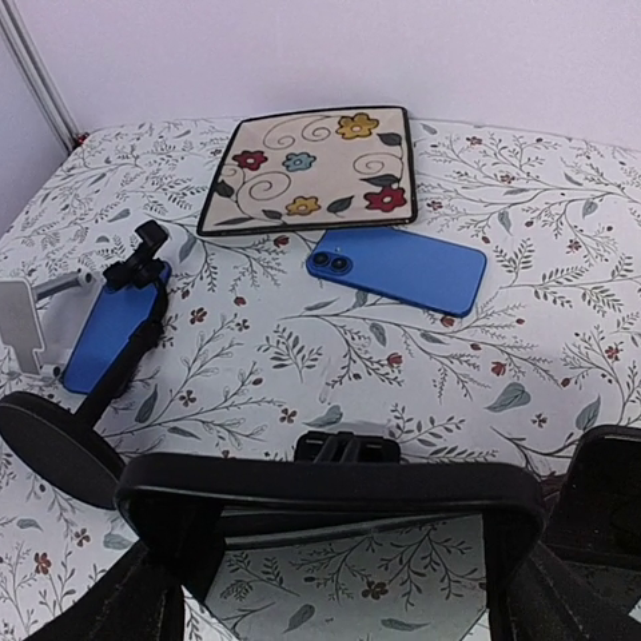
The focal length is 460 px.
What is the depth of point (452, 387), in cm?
31.3
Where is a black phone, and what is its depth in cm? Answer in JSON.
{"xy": [636, 488], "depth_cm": 15.0}
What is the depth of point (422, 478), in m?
0.062
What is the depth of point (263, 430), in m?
0.316
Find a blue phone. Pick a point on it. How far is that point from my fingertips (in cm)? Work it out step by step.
Where the fingertips would meet: at (336, 551), depth: about 9.3 cm
Blue phone: at (418, 270), depth: about 37.0 cm
Ahead = object depth - fingertip depth = 37.0 - 9.3 = 27.7 cm
Right of the fingertips: about 7.2 cm
Down from the fingertips: about -9.2 cm
Straight-line distance = sqrt(ahead^2 + right^2 + down^2) = sqrt(27.7^2 + 7.2^2 + (-9.2)^2) = 30.1 cm
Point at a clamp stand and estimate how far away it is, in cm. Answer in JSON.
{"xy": [54, 440], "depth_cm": 23.5}
